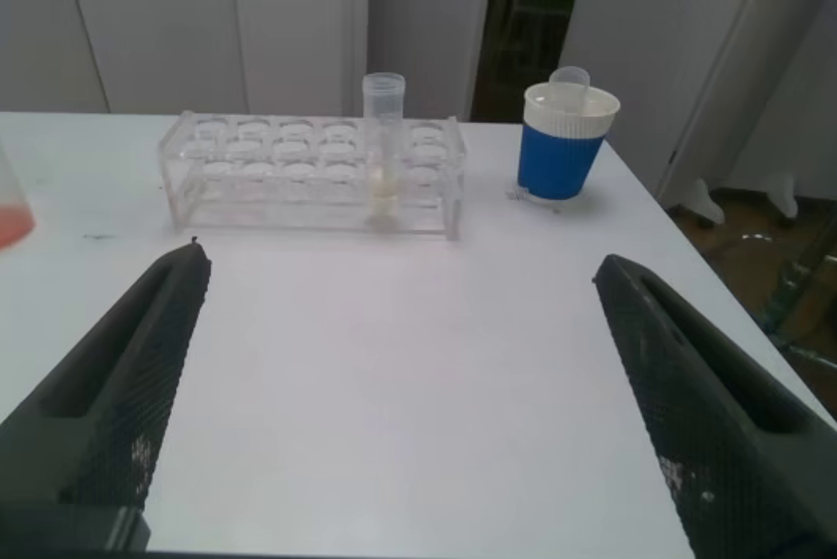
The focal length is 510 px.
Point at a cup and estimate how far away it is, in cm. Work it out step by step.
Pixel: (571, 109)
Opposite edges: (525, 118), (596, 152)
Apparent span = √((596 - 525)² + (152 - 118)²) = 79 px
True span ≈ 6.7 cm
Distance from the camera = focal length × true span / apparent span = 510 × 6.7 / 79 = 43.3 cm
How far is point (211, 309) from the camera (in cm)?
36.2
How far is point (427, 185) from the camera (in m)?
0.401
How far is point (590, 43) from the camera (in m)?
1.438
